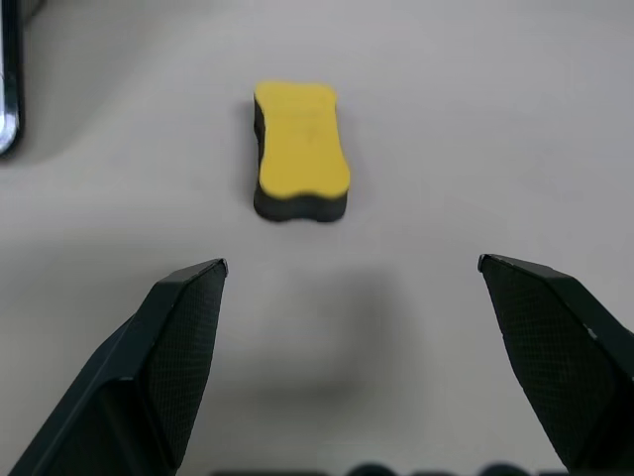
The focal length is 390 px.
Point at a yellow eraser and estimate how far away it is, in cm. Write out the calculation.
Location: (304, 173)
Endpoints: (260, 151), (341, 151)
Span in the image = 341 − 260 = 81 px
True span ≈ 3.1 cm
Depth = focal length × true span ÷ span in the image = 390 × 3.1 ÷ 81 = 14.9 cm
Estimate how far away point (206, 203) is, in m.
0.152
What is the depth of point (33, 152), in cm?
14.7
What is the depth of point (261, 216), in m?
0.152
